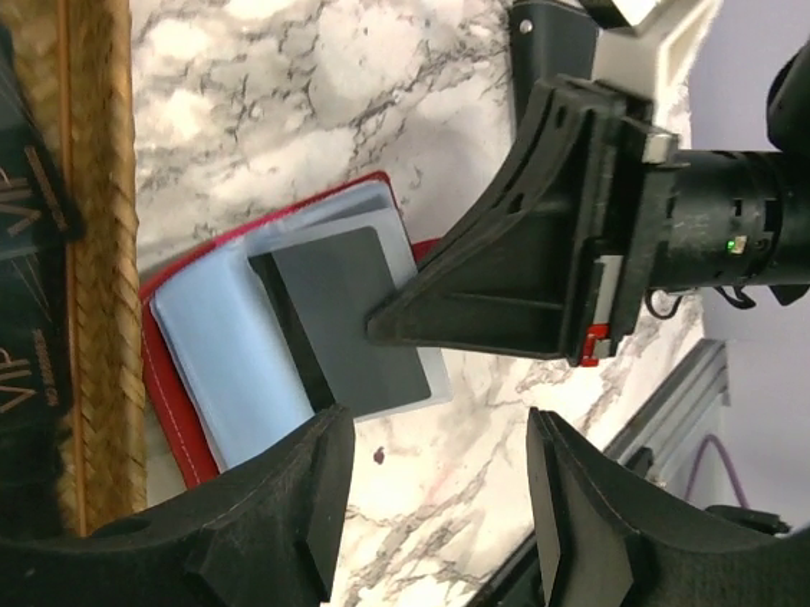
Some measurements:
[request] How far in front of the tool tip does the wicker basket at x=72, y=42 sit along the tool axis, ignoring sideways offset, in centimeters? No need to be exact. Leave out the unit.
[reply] 11
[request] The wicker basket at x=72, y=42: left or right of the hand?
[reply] left
